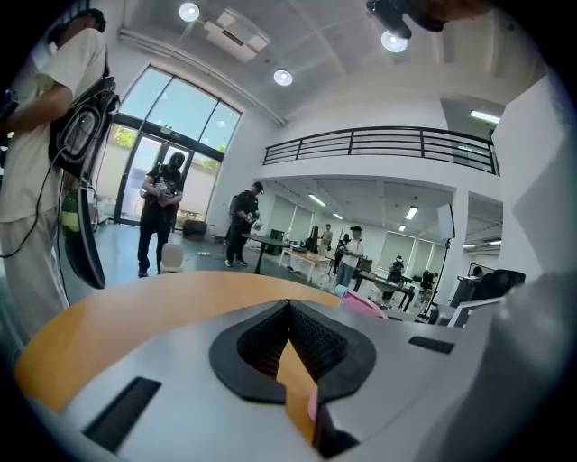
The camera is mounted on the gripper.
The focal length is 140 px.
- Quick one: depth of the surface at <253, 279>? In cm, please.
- 71.6 cm.
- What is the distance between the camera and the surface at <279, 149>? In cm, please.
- It's roughly 368.6 cm from the lens.
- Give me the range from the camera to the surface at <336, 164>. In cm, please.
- I'd estimate 244.7 cm.
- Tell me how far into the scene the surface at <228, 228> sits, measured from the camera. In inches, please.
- About 152.3 in.
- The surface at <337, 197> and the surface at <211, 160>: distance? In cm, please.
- About 391.6 cm.
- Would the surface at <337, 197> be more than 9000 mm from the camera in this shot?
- no
